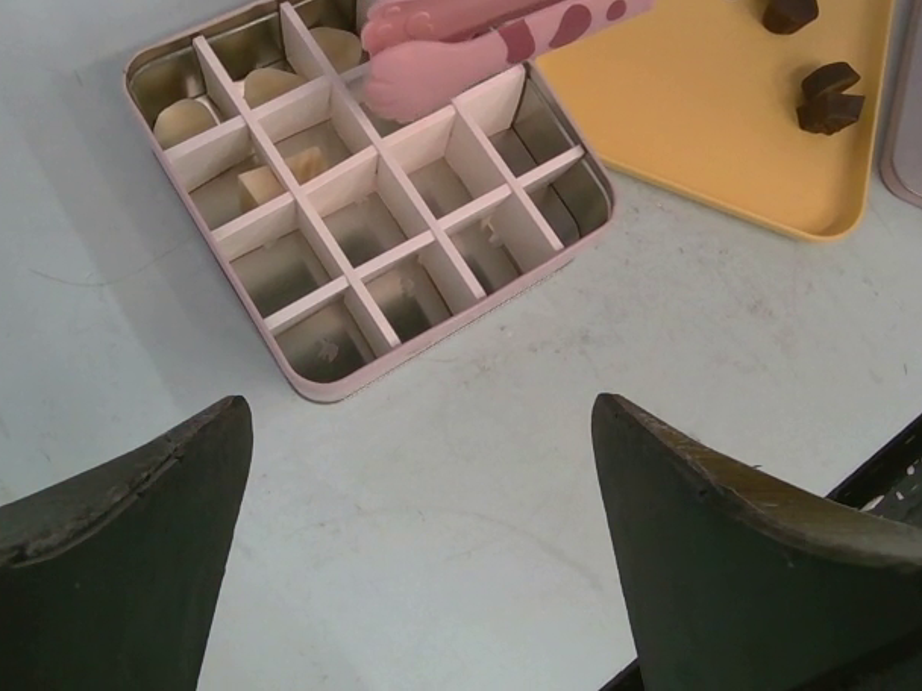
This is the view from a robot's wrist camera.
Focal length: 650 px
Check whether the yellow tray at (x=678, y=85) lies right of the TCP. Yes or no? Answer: Yes.
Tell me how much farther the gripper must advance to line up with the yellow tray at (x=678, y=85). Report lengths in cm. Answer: Approximately 29.5 cm.
